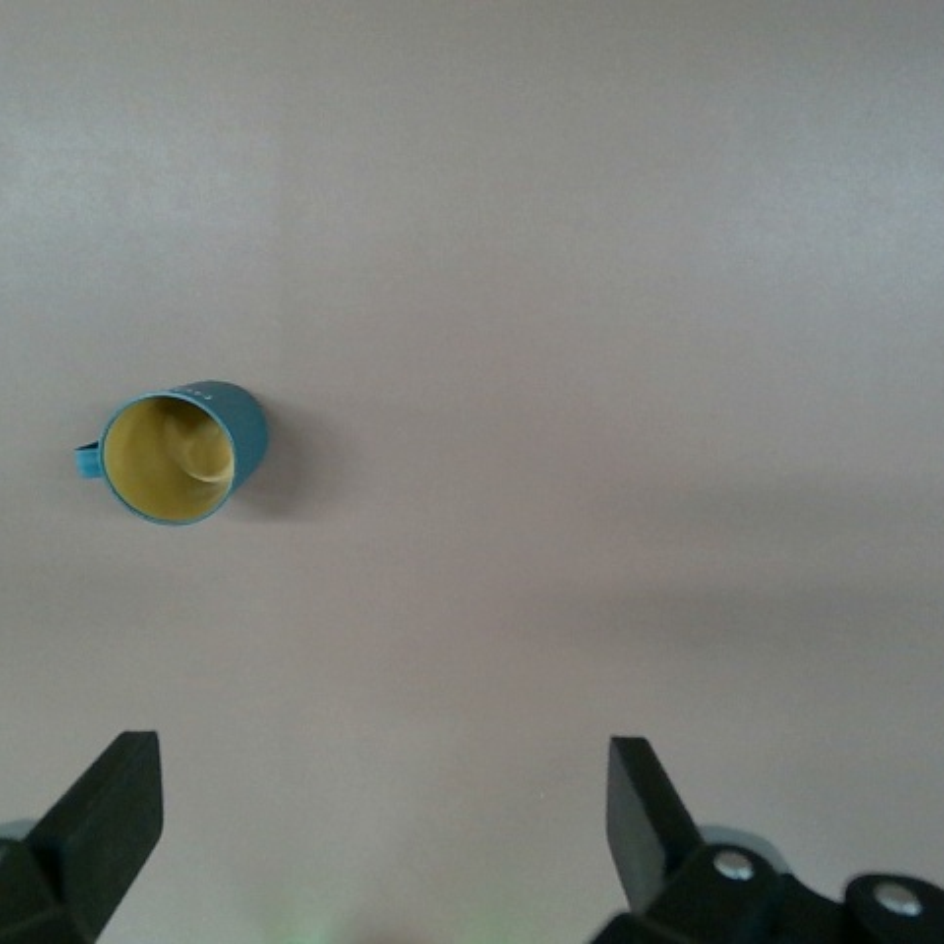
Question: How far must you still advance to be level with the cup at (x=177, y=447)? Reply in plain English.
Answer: Along where the gripper points, the separation between its tips and the cup at (x=177, y=447) is 0.389 m.

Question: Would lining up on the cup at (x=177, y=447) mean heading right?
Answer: No

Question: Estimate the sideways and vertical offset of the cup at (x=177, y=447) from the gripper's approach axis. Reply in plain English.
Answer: To center the cup at (x=177, y=447) on the tool axis, the gripper moves 0.176 m left and 0.035 m up.

